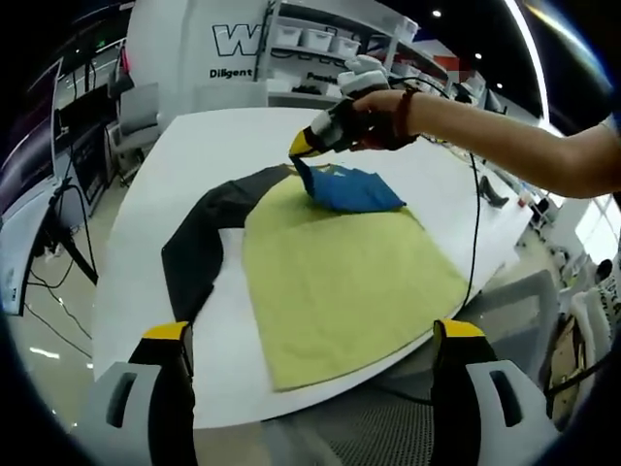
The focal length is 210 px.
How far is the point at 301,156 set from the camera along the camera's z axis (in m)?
0.310

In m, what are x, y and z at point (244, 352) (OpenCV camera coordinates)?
(-0.077, 0.129, 0.187)

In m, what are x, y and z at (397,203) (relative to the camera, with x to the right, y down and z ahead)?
(0.187, -0.069, 0.441)

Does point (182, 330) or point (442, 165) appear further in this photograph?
point (442, 165)

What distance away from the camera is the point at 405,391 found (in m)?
0.174

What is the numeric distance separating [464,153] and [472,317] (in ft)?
4.898

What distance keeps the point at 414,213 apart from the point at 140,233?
0.564 m

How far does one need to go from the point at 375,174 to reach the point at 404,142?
309 millimetres

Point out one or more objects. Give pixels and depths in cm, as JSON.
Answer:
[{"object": "dark sleeve", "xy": [199, 243], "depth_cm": 26.6}, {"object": "white table", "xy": [194, 146], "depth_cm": 50.3}, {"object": "garment", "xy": [340, 267], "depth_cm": 29.4}]

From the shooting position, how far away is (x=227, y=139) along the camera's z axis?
55.9 cm

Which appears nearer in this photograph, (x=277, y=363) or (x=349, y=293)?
(x=277, y=363)

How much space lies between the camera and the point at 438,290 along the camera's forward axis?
29.1cm

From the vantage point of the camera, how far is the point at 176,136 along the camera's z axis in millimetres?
555

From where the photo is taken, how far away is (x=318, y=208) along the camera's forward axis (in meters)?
0.379

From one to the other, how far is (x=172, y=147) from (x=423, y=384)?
31.83 inches

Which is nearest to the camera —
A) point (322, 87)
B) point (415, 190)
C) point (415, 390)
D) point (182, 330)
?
point (182, 330)

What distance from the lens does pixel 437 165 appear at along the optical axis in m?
0.784

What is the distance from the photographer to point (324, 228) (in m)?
0.344
